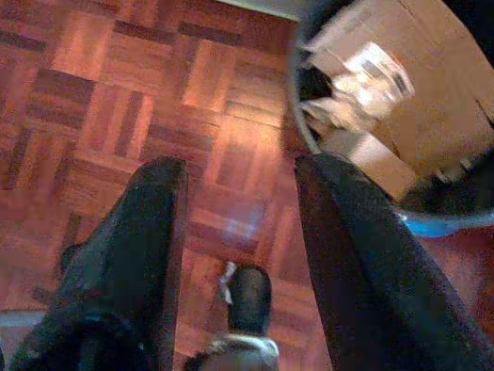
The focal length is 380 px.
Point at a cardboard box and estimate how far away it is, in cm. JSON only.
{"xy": [362, 149], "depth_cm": 42.8}
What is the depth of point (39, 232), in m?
0.717
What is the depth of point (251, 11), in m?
0.700
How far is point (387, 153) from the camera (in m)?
0.429
